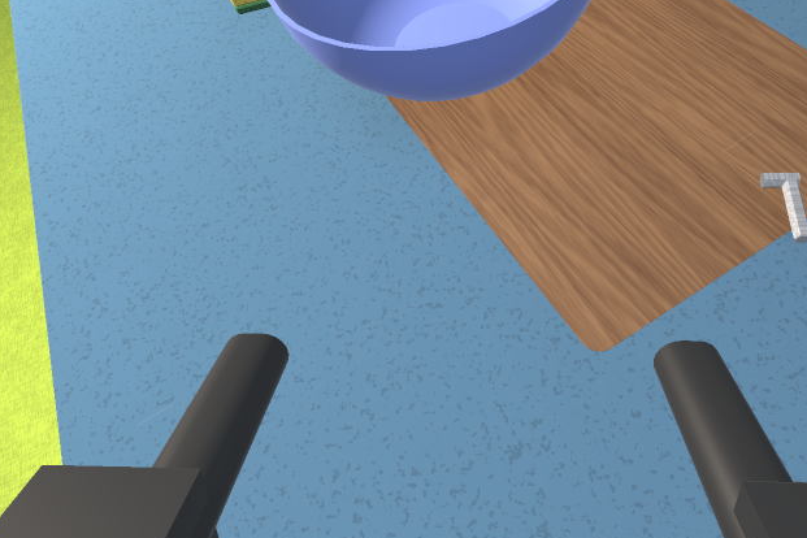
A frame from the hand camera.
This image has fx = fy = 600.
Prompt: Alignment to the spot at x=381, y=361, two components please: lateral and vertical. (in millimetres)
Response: left: 40 mm, then down: 98 mm

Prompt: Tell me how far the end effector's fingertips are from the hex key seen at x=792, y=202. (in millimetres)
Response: 220 mm

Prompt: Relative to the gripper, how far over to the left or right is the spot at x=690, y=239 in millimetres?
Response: right: 103 mm

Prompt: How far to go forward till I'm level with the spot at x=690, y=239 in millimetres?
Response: 154 mm

